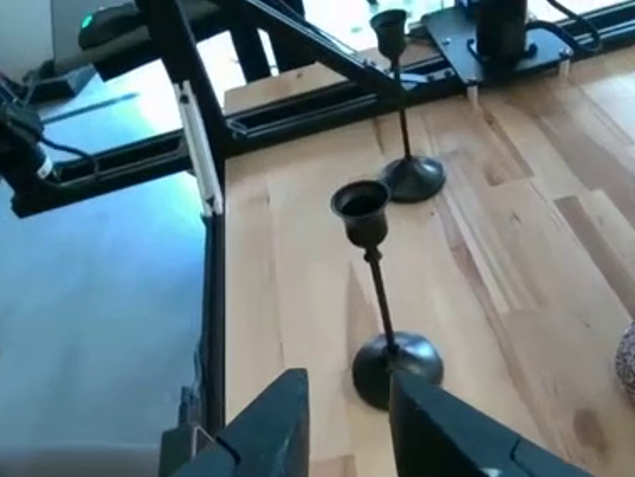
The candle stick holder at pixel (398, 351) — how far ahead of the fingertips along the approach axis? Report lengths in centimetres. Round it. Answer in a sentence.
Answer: For the fingertips to be even with the candle stick holder at pixel (398, 351), the arm must advance 26 centimetres.
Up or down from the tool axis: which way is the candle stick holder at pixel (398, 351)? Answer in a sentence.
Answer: In the gripper's frame, pointing straight at the candle stick holder at pixel (398, 351) requires the gripper to move down.
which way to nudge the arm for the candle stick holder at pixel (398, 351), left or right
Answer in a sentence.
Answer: Relative to the end effector, the candle stick holder at pixel (398, 351) falls on the right.
